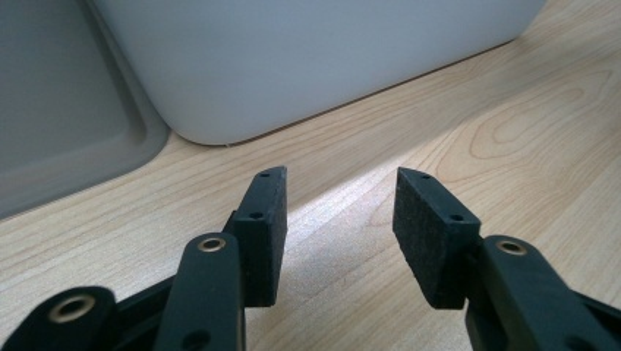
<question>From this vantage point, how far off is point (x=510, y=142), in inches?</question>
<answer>Around 7.0 inches.</answer>
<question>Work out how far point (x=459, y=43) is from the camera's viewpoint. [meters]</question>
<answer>About 0.205 meters.</answer>
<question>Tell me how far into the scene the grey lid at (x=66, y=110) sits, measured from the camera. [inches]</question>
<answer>I'd estimate 6.1 inches.</answer>
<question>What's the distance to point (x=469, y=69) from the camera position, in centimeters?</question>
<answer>22.4 centimeters or so.</answer>
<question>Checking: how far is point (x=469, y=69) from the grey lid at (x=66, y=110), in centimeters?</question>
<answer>Approximately 24.7 centimeters.</answer>
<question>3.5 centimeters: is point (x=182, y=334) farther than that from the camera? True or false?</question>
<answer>true</answer>
